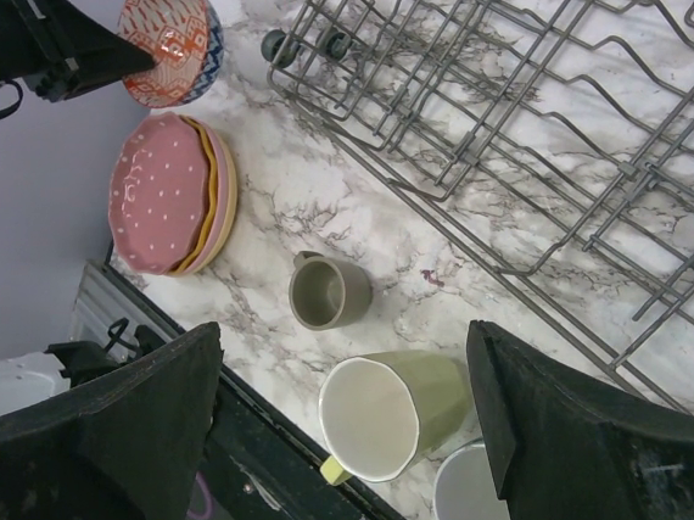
Prompt: Using the dish rack @ (516, 91) as the origin, is the grey-beige mug @ (330, 290) up or down along the image's vertical axis?
Response: down

Prompt: left or right: which way does the grey-beige mug @ (330, 290) go to reach the dish rack @ (516, 91)?
Response: right

Prompt: is the pale yellow mug @ (390, 406) left or right of the dish rack @ (516, 91) in this picture?
Response: left

